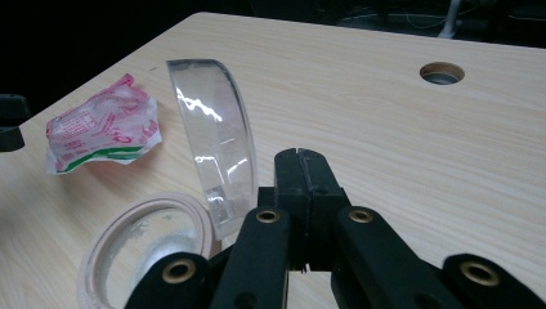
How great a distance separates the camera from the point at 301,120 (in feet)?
1.112

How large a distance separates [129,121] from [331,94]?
25.3cm

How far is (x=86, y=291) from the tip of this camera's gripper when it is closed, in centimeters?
13.0

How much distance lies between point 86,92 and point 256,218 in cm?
54.9

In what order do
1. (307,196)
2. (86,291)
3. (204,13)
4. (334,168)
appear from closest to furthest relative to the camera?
(307,196)
(86,291)
(334,168)
(204,13)

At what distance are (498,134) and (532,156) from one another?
0.033 m

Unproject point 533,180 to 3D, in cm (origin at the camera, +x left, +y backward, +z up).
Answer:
(-22.0, -23.4, -2.3)

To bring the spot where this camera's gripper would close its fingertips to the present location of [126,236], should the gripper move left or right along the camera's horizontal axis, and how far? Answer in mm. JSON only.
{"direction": "left", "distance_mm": 102}

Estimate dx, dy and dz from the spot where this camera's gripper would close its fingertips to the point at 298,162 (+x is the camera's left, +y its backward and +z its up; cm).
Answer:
(-0.1, 0.4, 0.3)

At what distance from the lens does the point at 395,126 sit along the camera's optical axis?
0.304 m

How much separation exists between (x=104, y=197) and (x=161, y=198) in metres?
0.185

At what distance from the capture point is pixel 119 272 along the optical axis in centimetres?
17.1

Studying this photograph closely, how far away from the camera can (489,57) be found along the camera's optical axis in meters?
0.350

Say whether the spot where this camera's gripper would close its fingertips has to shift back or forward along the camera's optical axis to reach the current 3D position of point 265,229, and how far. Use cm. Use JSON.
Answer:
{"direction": "back", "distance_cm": 4.5}

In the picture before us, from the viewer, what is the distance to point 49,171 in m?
0.278

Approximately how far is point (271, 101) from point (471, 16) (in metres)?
1.721

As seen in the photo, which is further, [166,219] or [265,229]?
[166,219]

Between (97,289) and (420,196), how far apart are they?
247 mm

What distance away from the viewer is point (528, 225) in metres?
0.212

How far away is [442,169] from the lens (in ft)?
0.847

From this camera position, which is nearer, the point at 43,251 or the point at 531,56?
the point at 43,251

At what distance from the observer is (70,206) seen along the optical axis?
12.53 inches

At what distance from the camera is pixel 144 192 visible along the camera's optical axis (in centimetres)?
31.0

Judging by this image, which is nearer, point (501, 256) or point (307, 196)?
point (307, 196)

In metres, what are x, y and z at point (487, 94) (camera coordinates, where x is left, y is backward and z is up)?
(-0.239, -0.309, 0.066)

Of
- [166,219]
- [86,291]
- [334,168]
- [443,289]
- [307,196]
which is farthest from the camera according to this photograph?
[334,168]

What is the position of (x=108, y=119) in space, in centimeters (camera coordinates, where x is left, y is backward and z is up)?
(20.9, -35.5, 4.5)
